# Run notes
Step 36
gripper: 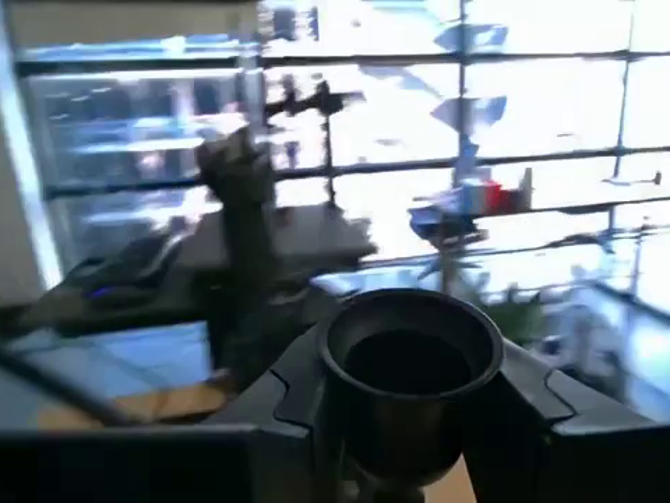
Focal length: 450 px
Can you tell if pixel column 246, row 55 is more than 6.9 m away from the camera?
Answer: No.
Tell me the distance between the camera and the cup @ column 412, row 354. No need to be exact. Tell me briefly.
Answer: 0.1 m or so.
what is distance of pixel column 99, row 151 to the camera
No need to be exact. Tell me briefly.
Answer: 3.1 m.
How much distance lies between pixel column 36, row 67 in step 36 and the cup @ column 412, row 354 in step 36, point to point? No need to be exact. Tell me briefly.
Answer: They're about 3.6 m apart.
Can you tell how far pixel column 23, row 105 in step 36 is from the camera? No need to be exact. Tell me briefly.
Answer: Estimated at 2.9 m.
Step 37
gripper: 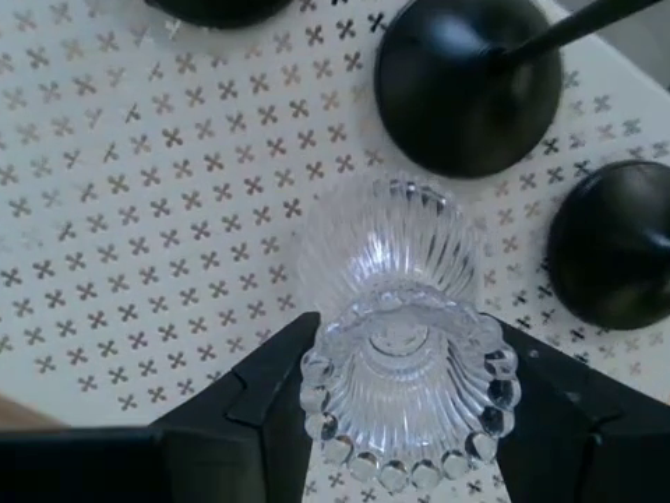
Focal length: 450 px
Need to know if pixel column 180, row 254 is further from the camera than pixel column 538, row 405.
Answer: Yes.
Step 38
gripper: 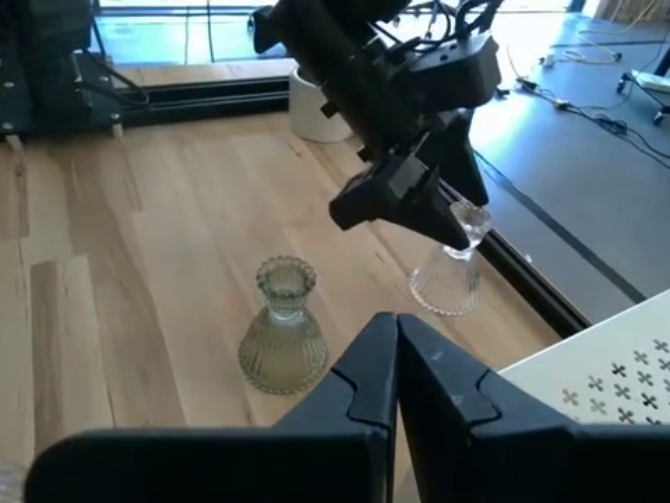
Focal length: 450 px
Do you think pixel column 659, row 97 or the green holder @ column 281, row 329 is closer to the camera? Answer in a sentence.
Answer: The green holder @ column 281, row 329 is closer to the camera.
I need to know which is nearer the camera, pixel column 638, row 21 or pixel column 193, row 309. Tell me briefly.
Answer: Pixel column 193, row 309 is in front.
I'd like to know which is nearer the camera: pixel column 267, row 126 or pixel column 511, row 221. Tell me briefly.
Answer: Pixel column 267, row 126 is nearer.
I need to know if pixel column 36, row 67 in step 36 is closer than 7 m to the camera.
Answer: Yes.
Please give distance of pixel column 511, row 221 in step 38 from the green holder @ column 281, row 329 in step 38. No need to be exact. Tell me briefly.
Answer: ~1.9 m
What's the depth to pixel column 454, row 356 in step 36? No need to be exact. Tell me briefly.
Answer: About 0.1 m from the camera.
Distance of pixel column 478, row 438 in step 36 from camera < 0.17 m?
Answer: Yes.
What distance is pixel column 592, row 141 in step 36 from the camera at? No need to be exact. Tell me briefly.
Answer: Roughly 3.9 m from the viewpoint.
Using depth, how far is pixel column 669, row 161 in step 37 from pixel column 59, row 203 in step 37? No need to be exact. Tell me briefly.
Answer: Approximately 0.2 m.
